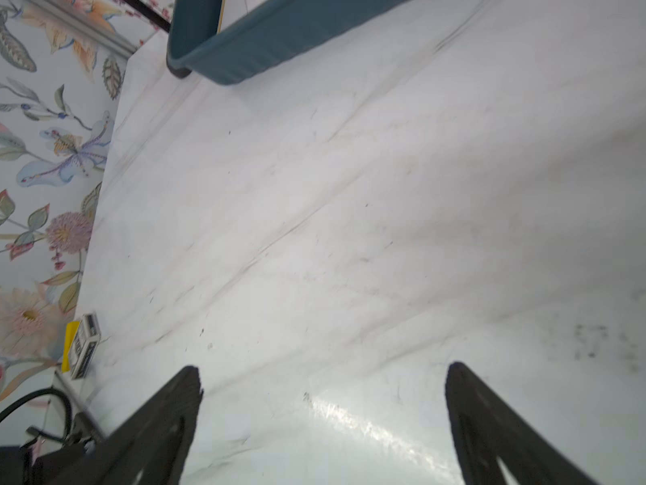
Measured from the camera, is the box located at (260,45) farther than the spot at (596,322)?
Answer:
Yes.
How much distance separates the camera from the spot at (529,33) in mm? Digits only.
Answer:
167
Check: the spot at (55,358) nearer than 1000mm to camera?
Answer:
Yes.
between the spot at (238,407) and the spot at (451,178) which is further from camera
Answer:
spot at (238,407)
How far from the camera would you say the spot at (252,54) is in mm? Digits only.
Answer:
289
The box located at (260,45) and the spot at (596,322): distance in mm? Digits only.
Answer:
331
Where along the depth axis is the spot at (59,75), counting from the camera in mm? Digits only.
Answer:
579
